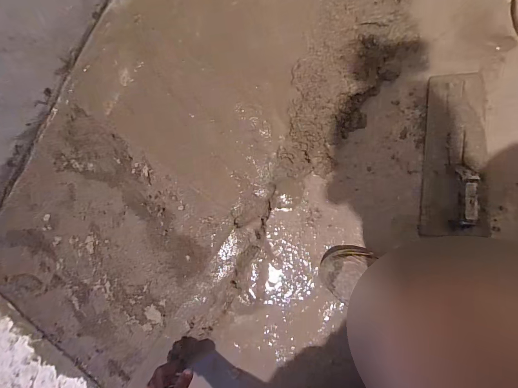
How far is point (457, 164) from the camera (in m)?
0.50
